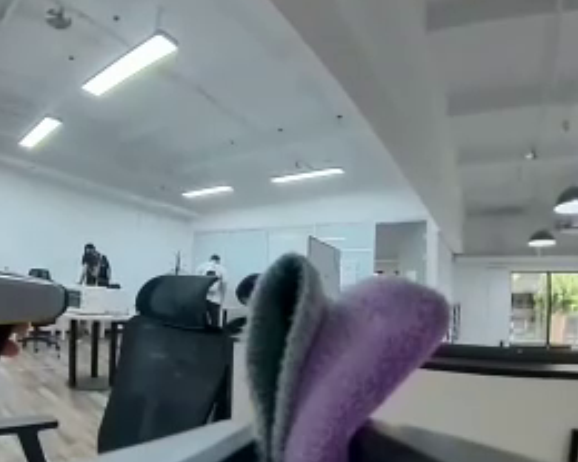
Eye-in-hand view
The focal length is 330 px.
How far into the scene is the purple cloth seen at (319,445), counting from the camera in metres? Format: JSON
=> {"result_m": 0.07}
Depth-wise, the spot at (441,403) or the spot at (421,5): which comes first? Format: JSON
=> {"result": "spot at (441,403)"}
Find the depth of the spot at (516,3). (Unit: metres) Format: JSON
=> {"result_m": 2.26}
